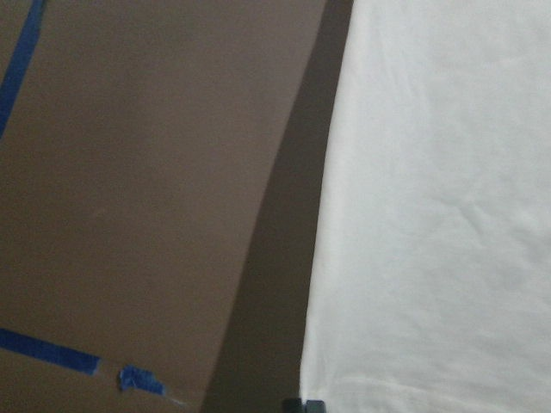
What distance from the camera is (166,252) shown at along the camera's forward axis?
0.212 meters

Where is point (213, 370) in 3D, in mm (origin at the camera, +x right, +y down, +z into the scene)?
(-33, 84, 209)

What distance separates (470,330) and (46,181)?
0.800ft

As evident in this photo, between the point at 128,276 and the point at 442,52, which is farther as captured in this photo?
the point at 442,52

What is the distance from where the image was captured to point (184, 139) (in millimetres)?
217

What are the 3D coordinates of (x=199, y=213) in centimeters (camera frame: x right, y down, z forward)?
(-4.1, 0.3, 21.4)

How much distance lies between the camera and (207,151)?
0.217 m

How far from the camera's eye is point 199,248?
0.213 m

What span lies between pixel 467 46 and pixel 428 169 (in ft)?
0.257

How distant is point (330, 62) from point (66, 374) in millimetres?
218

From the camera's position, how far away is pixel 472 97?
23.3 centimetres

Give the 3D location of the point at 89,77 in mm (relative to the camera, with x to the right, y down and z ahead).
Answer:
(-101, -72, 217)

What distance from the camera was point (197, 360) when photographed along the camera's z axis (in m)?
0.209

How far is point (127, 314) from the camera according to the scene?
0.209 m

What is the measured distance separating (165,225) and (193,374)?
0.079 m

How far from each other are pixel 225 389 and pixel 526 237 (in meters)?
0.187

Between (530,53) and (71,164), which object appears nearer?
(71,164)

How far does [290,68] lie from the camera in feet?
0.727

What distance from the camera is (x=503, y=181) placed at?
230 mm

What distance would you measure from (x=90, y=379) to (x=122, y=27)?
18.8 cm

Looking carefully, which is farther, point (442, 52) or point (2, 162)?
point (442, 52)
